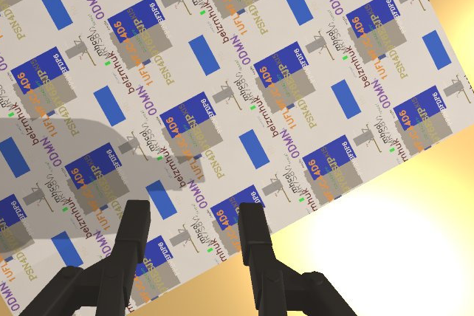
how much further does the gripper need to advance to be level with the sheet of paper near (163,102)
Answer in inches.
Roughly 2 inches.
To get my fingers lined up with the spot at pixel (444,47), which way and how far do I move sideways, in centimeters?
Right: 15 centimeters.
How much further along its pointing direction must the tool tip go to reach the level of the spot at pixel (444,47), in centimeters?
Roughly 8 centimeters.
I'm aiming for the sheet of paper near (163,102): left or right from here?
Left.
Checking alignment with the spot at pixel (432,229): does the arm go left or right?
Right.
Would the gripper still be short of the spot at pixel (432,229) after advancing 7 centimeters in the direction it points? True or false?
False.
